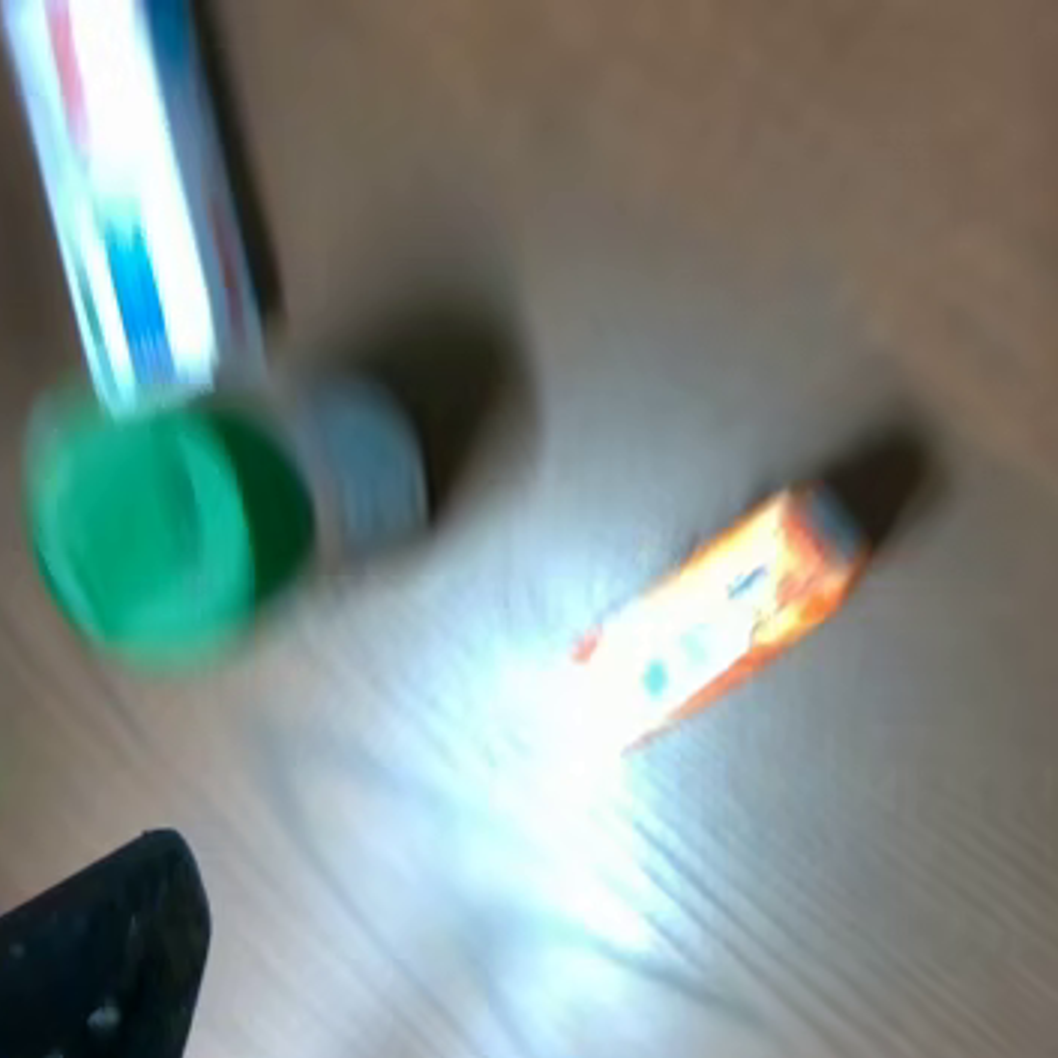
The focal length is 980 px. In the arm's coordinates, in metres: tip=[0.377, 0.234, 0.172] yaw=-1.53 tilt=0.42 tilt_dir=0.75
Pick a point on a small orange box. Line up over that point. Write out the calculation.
Small orange box: pixel (756, 588)
Where the gripper would land: (856, 590)
Offset right in the image ≈ -0.018 m
Offset up in the image ≈ 0.008 m
Image right, in the arm's axes = (cos(yaw), sin(yaw)) = (cos(-1.53), sin(-1.53)) = (0.041, -0.999)
Image up, in the arm's axes = (-sin(yaw), cos(yaw)) = (0.999, 0.041)
Move = offset right × image right + offset up × image up = -0.018 × (0.041, -0.999) + 0.008 × (0.999, 0.041) = (0.007, 0.018) m
Target = tip + move = (0.377, 0.234) + (0.007, 0.018) = (0.384, 0.252) m
Length of the move = √(0.007² + 0.018²) = 0.019 m
Lined up to begin with (within 0.02 m)? 0.019 < 0.02, so yes
